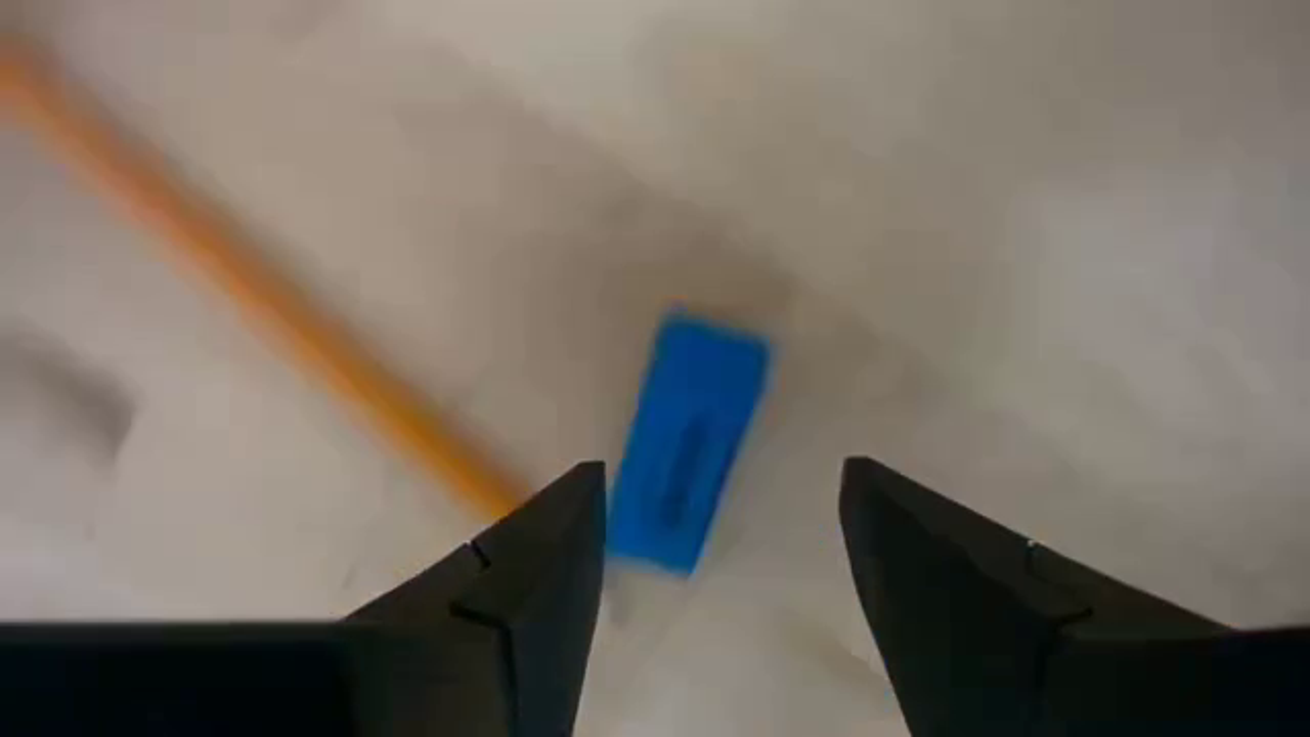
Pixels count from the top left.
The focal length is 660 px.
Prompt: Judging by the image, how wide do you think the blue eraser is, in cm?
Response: Approx. 2.2 cm

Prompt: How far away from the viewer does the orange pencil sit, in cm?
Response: Approx. 13.4 cm

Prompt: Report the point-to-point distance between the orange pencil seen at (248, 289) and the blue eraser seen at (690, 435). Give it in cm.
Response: Approx. 9.5 cm

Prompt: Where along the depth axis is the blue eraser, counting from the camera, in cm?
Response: Approx. 13.2 cm

